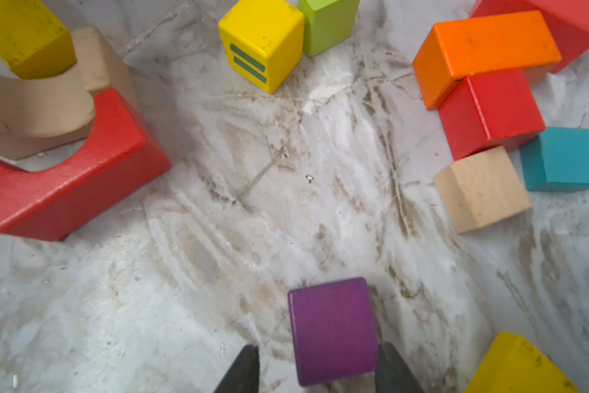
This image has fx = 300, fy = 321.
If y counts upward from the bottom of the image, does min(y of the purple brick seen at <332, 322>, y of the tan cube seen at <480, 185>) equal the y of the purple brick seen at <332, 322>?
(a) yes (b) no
a
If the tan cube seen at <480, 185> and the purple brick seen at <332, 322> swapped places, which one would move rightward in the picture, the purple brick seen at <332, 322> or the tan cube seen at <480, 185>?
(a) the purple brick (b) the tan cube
a
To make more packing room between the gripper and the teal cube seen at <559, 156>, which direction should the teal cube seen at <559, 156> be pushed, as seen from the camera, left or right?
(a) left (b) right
b
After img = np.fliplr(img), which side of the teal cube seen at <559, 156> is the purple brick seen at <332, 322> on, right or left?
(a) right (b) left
a
